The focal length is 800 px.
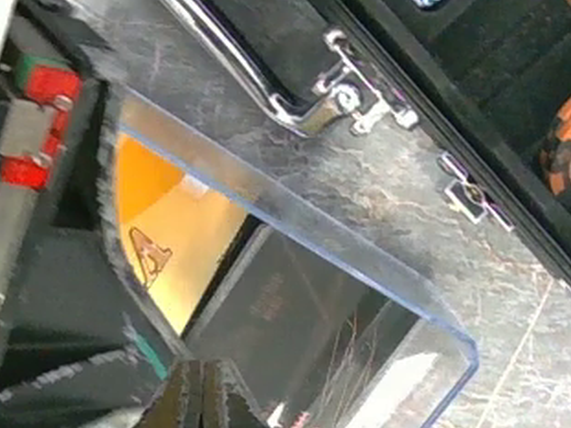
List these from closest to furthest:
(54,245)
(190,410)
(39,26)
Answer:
(190,410), (39,26), (54,245)

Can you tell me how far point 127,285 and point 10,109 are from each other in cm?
7.0

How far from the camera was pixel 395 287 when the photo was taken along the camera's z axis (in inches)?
10.37

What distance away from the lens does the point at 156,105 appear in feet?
0.841

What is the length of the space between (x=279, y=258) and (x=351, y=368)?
1.79 inches

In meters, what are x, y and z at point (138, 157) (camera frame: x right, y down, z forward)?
(-0.048, -0.018, 0.256)

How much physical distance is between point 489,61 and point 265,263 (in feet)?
0.299

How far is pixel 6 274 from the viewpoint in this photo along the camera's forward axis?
0.132 metres

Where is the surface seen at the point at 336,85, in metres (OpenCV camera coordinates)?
(0.013, -0.034, 0.221)

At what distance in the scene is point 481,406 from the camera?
10.74 inches

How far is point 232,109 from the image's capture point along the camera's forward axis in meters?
0.257

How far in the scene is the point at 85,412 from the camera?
196mm

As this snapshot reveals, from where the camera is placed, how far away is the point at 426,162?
259 millimetres

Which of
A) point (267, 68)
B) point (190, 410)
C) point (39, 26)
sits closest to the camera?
point (190, 410)

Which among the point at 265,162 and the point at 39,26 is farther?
the point at 265,162

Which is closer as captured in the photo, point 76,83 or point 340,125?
point 76,83

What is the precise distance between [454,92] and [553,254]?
0.170ft

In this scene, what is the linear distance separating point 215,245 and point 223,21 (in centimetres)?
7.0

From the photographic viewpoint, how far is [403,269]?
26.4 centimetres

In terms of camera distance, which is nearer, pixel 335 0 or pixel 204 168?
pixel 335 0

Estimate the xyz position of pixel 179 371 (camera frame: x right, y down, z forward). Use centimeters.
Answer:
(-1.8, 2.7, 13.1)

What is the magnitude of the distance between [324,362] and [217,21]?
11.5cm

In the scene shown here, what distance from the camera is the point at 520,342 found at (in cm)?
26.9
